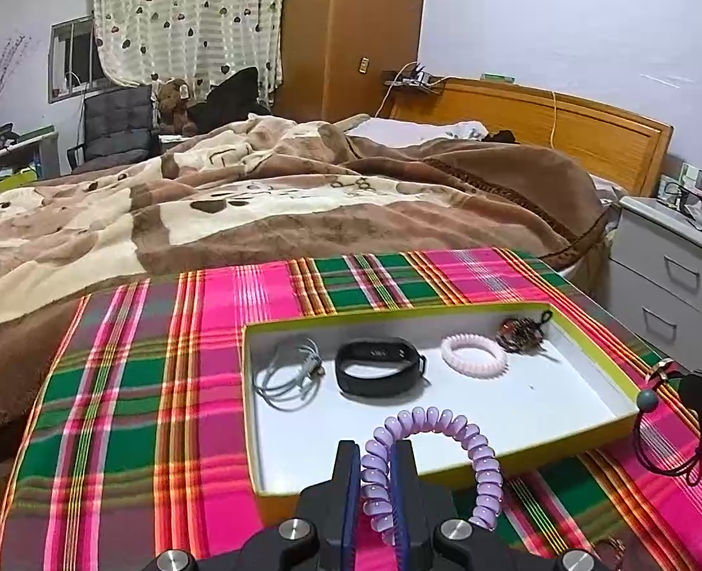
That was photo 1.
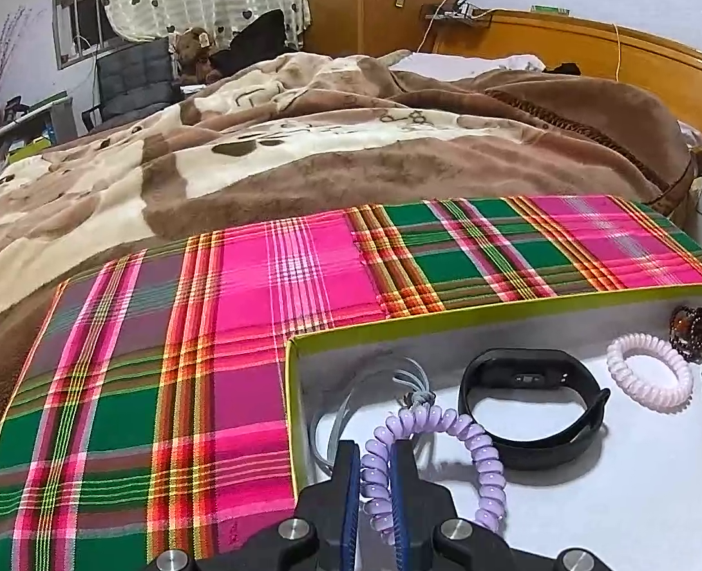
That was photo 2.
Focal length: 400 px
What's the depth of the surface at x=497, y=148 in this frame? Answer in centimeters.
Estimated at 65.8 cm.
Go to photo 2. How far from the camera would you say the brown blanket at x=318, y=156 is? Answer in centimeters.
59.5 cm or so.
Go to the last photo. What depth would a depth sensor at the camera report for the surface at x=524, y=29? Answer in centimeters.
Roughly 128.3 cm from the viewpoint.
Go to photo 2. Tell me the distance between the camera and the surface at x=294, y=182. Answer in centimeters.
53.2 cm from the camera.
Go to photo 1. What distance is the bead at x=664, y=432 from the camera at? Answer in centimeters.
Looks like 24.0 cm.
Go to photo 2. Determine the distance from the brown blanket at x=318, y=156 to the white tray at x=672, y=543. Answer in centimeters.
Just about 61.2 cm.
